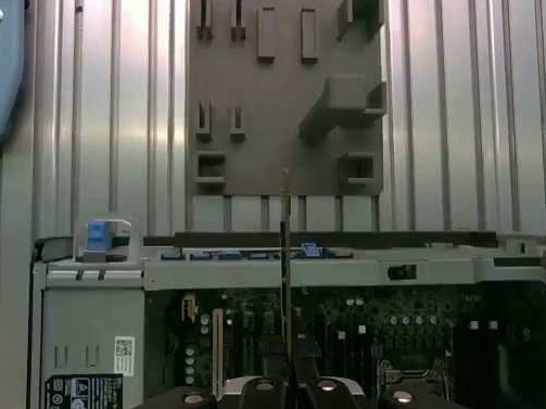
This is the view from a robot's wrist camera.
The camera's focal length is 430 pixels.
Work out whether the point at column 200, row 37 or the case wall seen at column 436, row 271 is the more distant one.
The farther one is the point at column 200, row 37.
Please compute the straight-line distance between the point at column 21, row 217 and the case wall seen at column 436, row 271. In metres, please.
0.395 metres
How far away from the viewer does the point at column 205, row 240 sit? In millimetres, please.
Close to 435 millimetres.
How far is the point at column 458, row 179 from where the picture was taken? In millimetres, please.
That's 475 millimetres.
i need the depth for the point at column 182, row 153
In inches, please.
The camera is 17.7 inches from the point at column 182, row 153.
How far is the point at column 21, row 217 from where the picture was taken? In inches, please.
Close to 17.0 inches.
